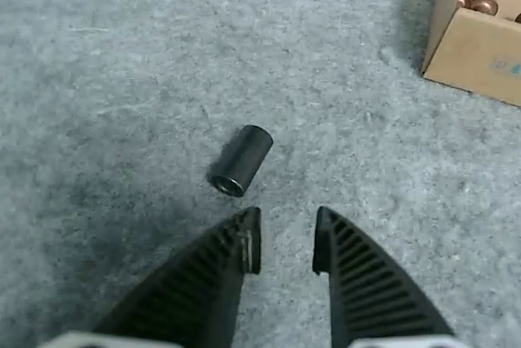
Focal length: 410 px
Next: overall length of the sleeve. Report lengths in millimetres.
~38 mm.
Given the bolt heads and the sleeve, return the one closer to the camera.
The sleeve.
